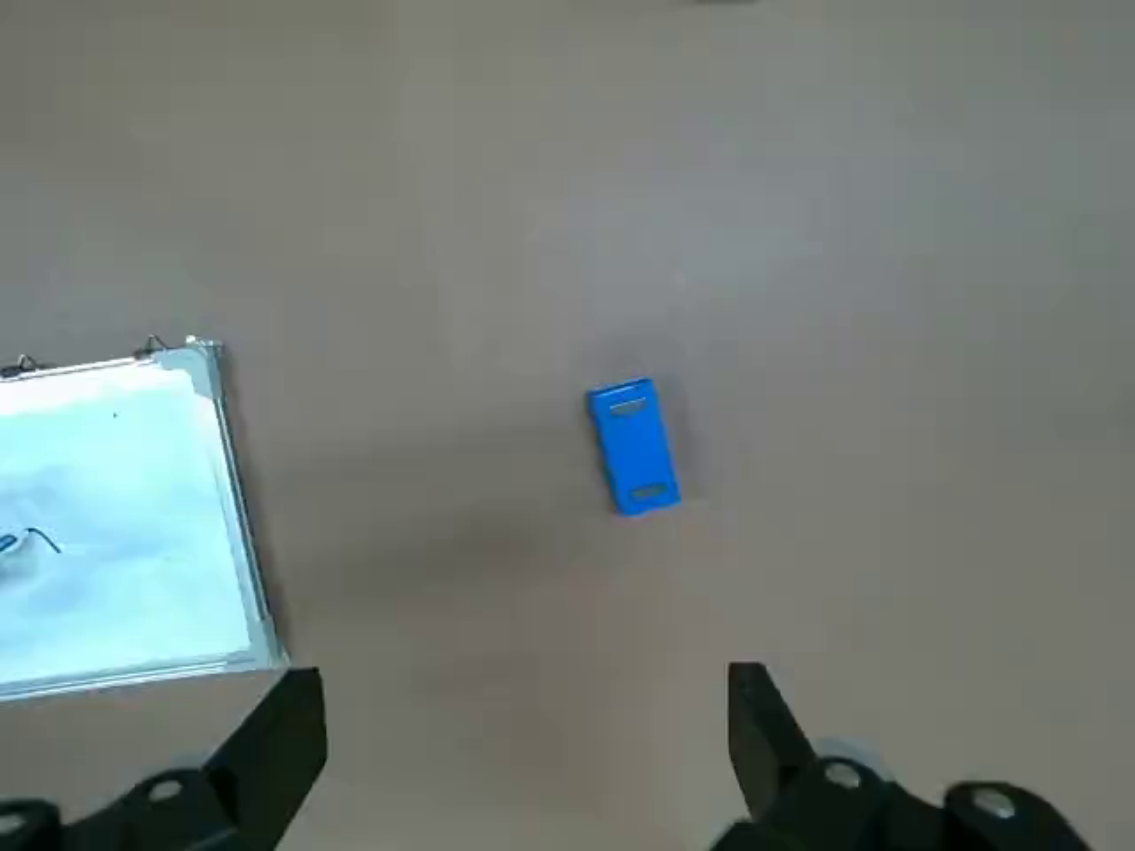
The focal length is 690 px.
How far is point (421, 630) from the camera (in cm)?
62.6
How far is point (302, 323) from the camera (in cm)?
58.9
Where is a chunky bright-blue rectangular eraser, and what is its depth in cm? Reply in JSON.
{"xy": [625, 408], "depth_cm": 56.4}
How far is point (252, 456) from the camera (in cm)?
60.6
